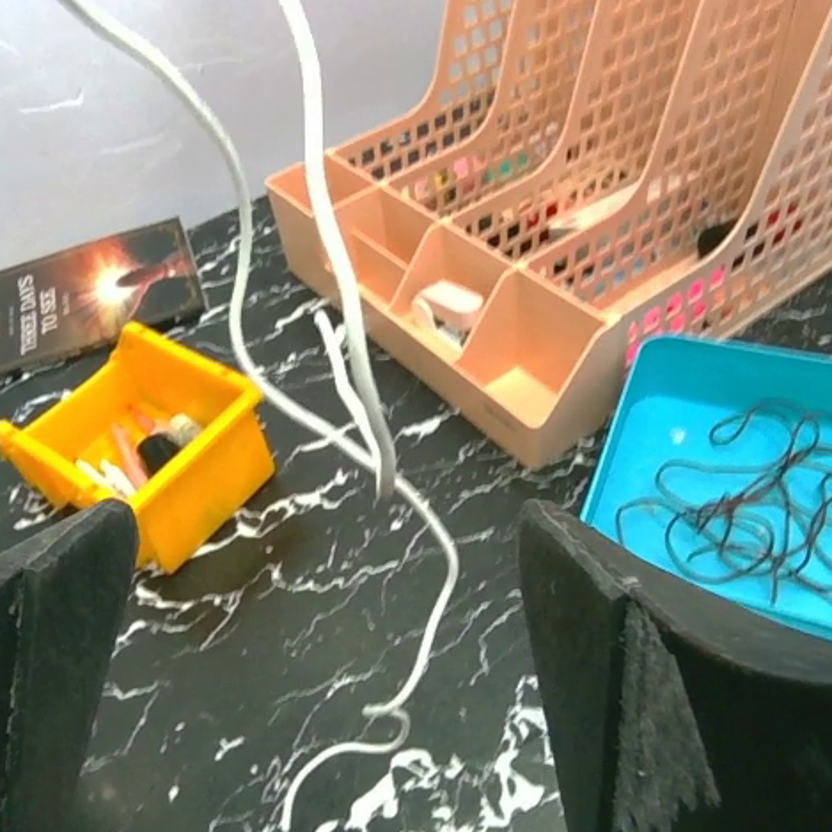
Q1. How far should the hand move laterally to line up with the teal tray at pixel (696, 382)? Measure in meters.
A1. 0.230 to the right

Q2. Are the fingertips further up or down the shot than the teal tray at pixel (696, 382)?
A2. down

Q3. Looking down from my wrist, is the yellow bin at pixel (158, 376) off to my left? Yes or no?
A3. yes

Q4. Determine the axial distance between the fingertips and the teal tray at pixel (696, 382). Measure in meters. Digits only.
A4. 0.258

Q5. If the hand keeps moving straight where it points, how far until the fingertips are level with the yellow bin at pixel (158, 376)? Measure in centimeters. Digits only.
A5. 30.1

